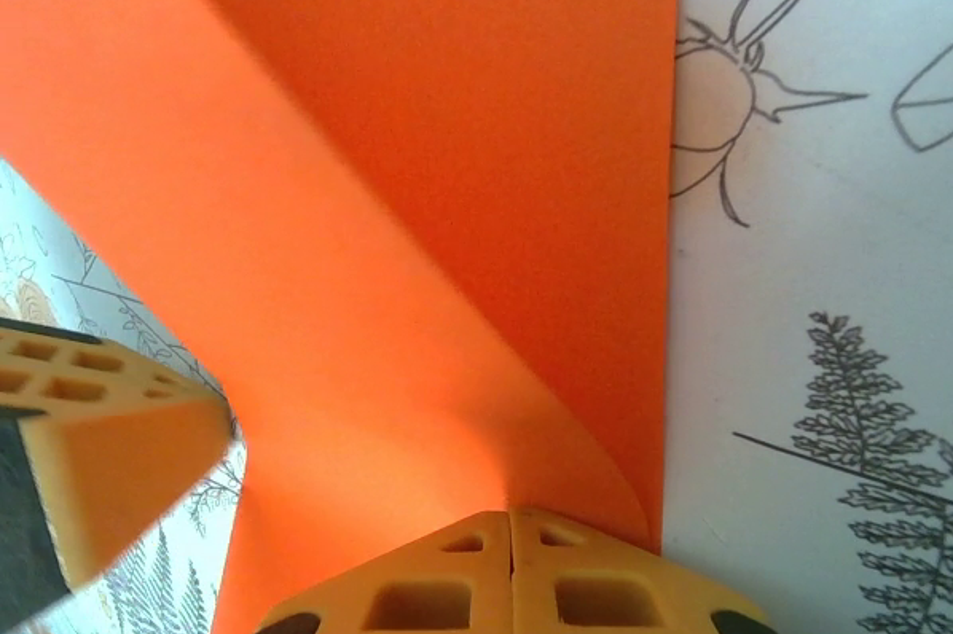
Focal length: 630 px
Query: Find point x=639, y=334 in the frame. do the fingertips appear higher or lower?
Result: lower
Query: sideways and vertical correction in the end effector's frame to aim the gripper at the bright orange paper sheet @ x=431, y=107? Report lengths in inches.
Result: 0.4 in left / 2.4 in up
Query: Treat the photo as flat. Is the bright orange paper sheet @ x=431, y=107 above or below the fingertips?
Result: above
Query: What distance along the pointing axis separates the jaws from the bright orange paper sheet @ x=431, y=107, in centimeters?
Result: 1.0 cm
